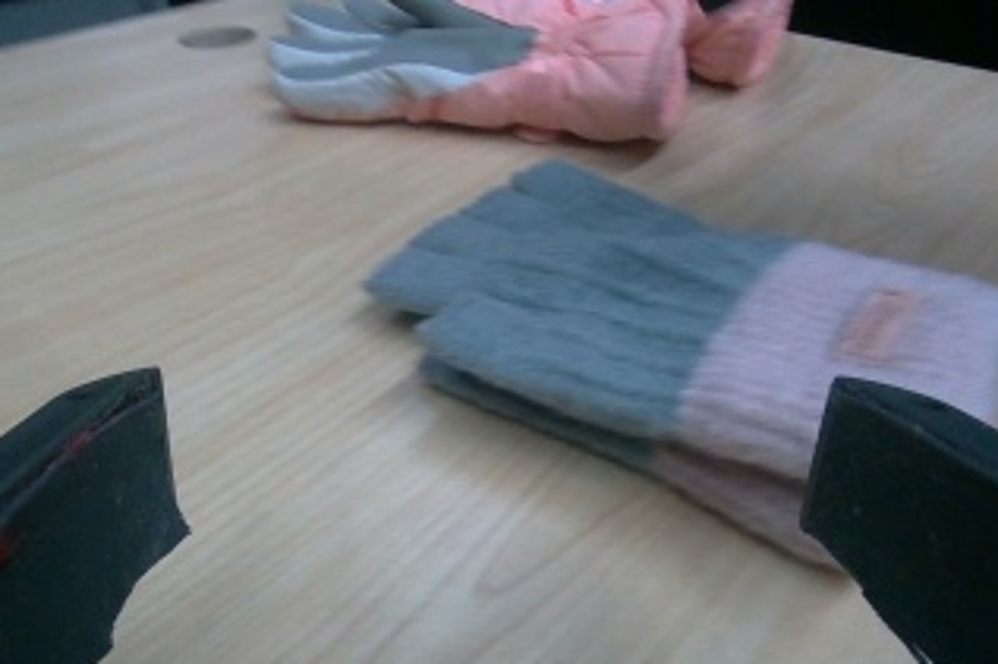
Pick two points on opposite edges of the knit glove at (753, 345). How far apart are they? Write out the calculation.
Actual size ≈ 15.0 cm
Edges: (406, 247), (991, 412)
Size in pixels = √((991 − 406)² + (412 − 247)²) = 608 px
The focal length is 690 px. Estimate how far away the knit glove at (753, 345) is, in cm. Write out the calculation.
Depth = focal length × actual size / size in pixels = 690 × 15.0 / 608 = 17.0 cm
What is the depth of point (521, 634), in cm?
13.6
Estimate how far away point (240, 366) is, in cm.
19.8
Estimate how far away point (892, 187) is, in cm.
27.4
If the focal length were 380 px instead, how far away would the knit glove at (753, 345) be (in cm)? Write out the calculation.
Depth = focal length × actual size / size in pixels = 380 × 15.0 / 608 = 9.4 cm
